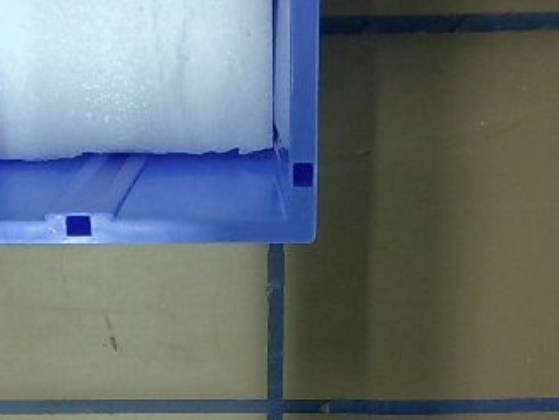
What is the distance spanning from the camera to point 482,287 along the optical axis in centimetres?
51.0

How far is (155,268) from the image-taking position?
0.50m

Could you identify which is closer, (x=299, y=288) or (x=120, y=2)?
(x=120, y=2)

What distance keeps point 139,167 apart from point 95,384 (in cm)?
17.4

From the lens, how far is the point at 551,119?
1.578 feet

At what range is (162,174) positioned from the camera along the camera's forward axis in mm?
420

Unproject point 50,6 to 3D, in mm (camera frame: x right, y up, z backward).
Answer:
(-122, 109, -420)

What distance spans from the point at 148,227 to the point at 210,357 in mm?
199

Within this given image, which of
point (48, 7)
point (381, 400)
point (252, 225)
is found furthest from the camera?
point (381, 400)

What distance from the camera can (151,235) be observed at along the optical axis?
338mm

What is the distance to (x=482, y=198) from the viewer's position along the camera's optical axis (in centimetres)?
49.3

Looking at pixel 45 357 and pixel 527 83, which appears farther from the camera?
pixel 45 357

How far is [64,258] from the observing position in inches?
19.41

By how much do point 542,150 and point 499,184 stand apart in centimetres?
3.1

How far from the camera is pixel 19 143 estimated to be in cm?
43.7

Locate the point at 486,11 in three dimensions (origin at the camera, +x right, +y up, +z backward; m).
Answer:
(0.116, 0.112, -0.461)

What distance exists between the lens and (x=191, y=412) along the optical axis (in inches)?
20.71

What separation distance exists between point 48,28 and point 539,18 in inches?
10.77

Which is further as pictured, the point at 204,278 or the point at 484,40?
the point at 204,278

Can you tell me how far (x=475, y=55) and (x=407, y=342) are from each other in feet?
0.60

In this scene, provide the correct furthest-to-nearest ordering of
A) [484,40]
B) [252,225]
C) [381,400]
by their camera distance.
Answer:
1. [381,400]
2. [484,40]
3. [252,225]

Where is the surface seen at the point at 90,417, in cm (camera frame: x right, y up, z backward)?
(-12.6, -13.9, -52.5)

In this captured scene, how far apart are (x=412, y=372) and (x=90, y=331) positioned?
0.21 meters
